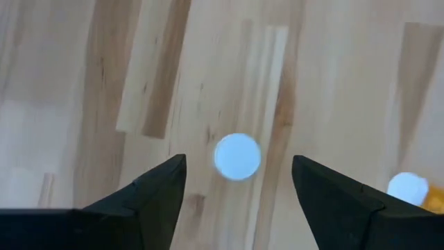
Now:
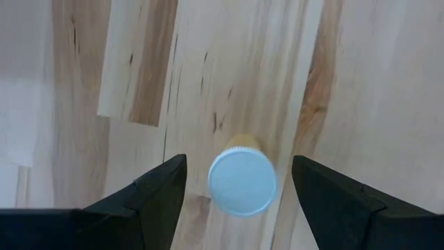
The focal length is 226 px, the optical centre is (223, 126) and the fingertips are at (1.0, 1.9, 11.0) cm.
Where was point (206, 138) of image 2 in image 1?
[201, 147]
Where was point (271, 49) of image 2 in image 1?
[249, 82]
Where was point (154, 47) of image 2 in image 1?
[162, 81]
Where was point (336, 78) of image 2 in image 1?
[297, 101]
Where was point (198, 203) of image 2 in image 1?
[195, 201]
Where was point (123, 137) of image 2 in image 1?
[136, 148]
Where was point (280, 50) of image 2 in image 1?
[255, 83]
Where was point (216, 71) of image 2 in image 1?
[209, 97]
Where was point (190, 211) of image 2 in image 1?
[188, 209]
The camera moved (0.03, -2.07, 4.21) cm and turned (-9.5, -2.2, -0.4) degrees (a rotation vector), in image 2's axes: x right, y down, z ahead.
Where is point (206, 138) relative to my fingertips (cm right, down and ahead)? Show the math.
In image 1: (201, 147)
Lens distortion: small
Without the rotation = (201, 147) rotated by (9.5, 2.2, 0.4) degrees = (210, 109)
Disparity in y = 109 − 138 = -29 px
Pixels from centre = 109 − 126 = -17 px
Depth = (focal length × move down − pixels from centre × move ahead) ÷ disparity = (226 × (-2.07) − (-17) × 4.21) ÷ (-29) = (-467.82 − (-71.57)) ÷ (-29) = -396.25 ÷ (-29) = 13.7 cm
Right of the camera = (x − centre x) × depth ÷ focal length = (206 − 223) × 13.7 ÷ 226 = -1.0 cm
Down from the camera = (y − centre y) × depth ÷ focal length = (138 − 126) × 13.7 ÷ 226 = 0.7 cm
From the fingertips = (right, down, depth) − fingertips = (-1.0, 0.7, 13.7) − (1.0, 1.9, 11.0) = (-2.0, -1.2, 2.7) cm
Between the fingers? no
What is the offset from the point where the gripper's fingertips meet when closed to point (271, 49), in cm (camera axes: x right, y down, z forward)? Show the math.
In image 1: (249, 82)
Lens distortion: small
Without the rotation = (249, 82) rotated by (9.5, 2.2, 0.4) degrees = (260, 41)
Disparity in x = 260 − 271 = -11 px
Pixels from centre = 260 − 223 = 37 px
Depth = (focal length × move right − pixels from centre × move ahead) ÷ disparity = (226 × 0.03 − 37 × 4.21) ÷ (-11) = (6.78 − 155.77) ÷ (-11) = -148.99 ÷ (-11) = 13.5 cm
Right of the camera = (x − centre x) × depth ÷ focal length = (271 − 223) × 13.5 ÷ 226 = 2.9 cm
Down from the camera = (y − centre y) × depth ÷ focal length = (49 − 126) × 13.5 ÷ 226 = -4.6 cm
From the fingertips = (right, down, depth) − fingertips = (2.9, -4.6, 13.5) − (1.0, 1.9, 11.0) = (1.9, -6.5, 2.5) cm
Between the fingers? no
